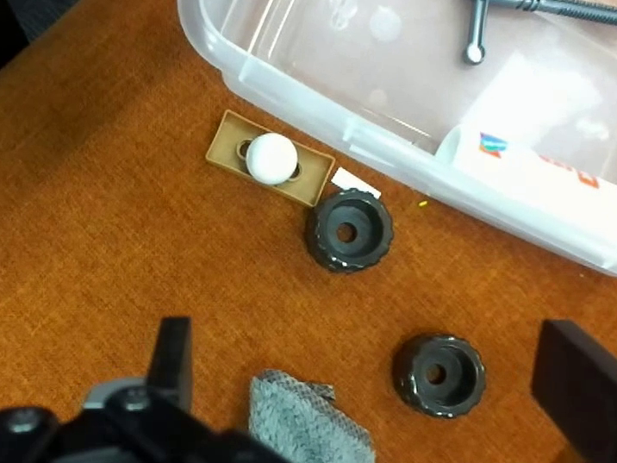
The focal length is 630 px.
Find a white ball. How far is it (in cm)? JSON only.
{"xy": [271, 159], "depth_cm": 43.3}
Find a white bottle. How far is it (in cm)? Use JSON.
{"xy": [547, 184], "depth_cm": 42.4}
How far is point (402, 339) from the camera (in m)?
0.459
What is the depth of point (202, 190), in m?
0.456
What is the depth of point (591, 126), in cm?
48.8
